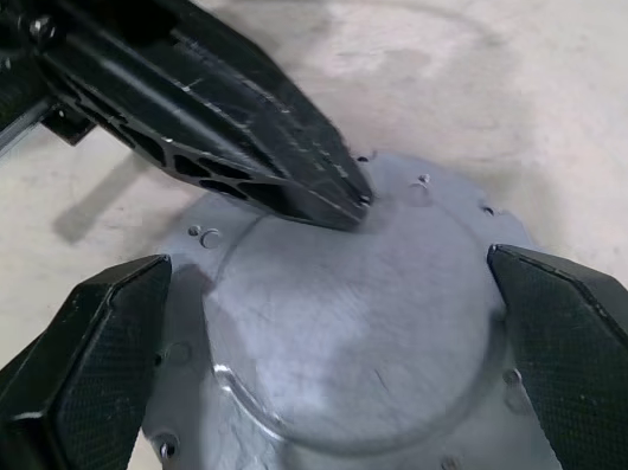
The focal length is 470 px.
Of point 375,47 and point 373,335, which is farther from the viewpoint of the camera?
point 375,47

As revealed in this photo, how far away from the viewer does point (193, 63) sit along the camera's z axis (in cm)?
9.2

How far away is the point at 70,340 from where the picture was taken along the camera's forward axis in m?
0.063

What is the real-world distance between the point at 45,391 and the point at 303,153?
62 millimetres

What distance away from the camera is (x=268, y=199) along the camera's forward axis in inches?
3.99

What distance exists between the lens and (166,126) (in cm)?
8.9

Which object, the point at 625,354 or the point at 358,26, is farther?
the point at 358,26

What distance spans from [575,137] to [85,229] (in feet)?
0.514

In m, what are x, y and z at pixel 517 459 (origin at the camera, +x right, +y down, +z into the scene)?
(0.036, 0.041, 0.086)

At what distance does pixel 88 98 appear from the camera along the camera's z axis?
0.092 meters

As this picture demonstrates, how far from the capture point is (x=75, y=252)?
0.432ft

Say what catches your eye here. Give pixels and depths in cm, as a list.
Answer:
- round grey metal lid (353, 356): 9.2 cm

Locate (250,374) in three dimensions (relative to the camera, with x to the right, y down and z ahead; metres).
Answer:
(-0.012, 0.027, 0.090)

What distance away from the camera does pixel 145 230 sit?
0.136m

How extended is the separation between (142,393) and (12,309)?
0.225 ft

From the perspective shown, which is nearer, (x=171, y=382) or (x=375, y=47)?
(x=171, y=382)

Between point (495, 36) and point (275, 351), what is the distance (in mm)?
149

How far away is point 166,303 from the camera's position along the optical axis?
9.7 centimetres
